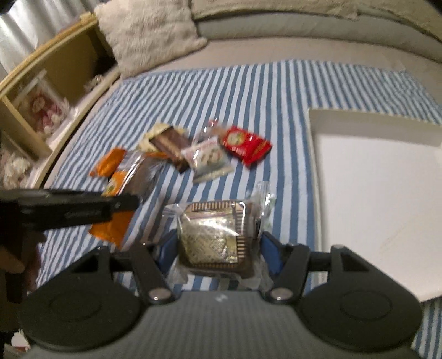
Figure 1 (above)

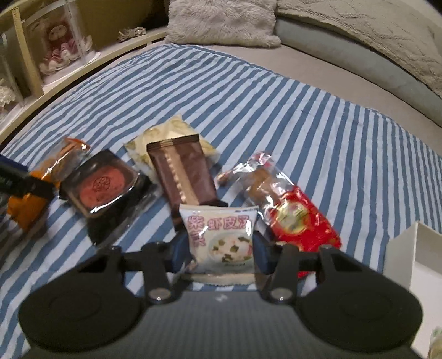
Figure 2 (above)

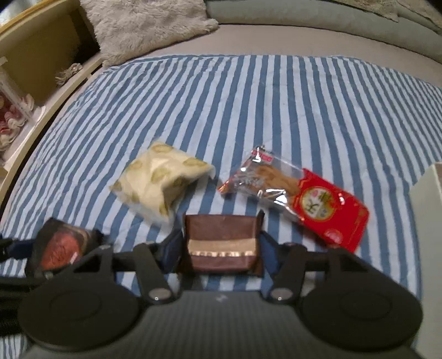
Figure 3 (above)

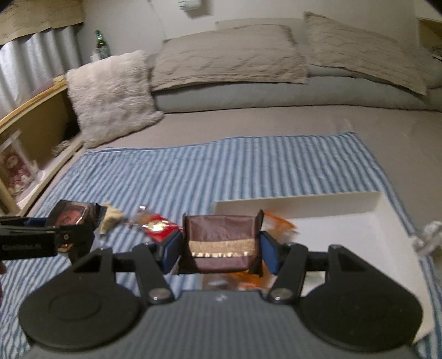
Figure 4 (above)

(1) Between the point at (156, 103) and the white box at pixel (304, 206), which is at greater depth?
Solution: The point at (156, 103).
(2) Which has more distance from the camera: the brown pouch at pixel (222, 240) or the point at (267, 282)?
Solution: The point at (267, 282).
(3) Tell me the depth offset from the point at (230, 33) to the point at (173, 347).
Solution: -80.3 cm.
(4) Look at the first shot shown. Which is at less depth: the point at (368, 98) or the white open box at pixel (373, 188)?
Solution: The white open box at pixel (373, 188).
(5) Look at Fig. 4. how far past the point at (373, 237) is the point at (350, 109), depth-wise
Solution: 43.7 cm.
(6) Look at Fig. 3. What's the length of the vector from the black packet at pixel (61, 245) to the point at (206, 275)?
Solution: 12.7 cm.
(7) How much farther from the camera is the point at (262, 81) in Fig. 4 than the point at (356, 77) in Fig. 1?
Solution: 41.0 cm.
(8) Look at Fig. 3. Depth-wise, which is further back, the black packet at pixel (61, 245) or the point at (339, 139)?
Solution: The point at (339, 139).
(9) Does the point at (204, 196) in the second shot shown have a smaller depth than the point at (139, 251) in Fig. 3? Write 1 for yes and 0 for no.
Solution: 0
